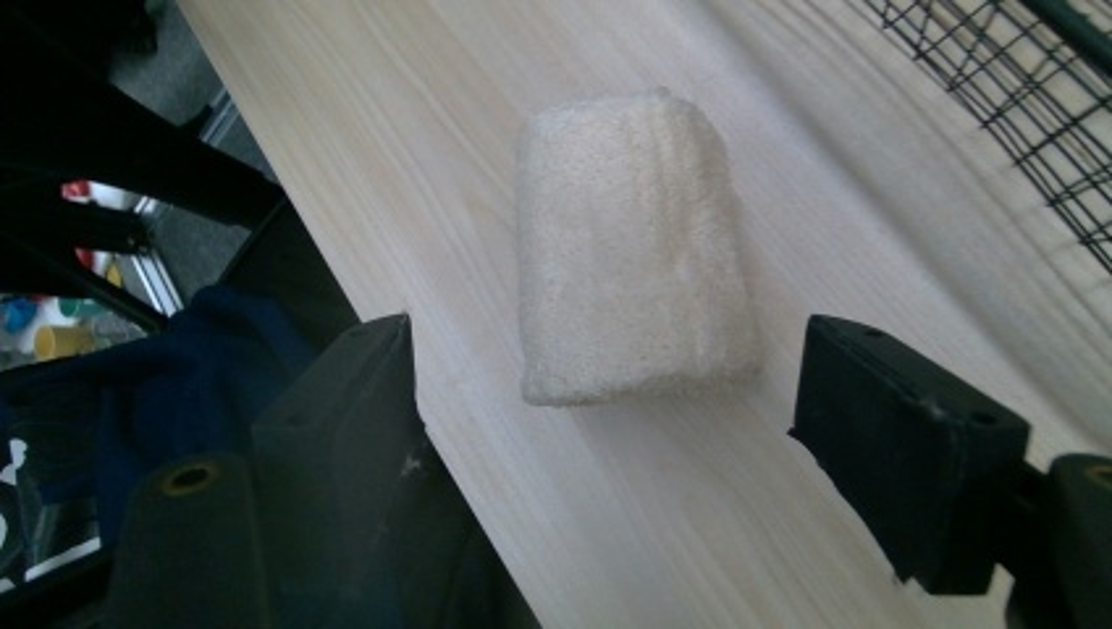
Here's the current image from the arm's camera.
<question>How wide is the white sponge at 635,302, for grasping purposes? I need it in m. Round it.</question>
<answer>Roughly 0.06 meters.</answer>
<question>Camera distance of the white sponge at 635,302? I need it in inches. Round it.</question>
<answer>5 inches.</answer>
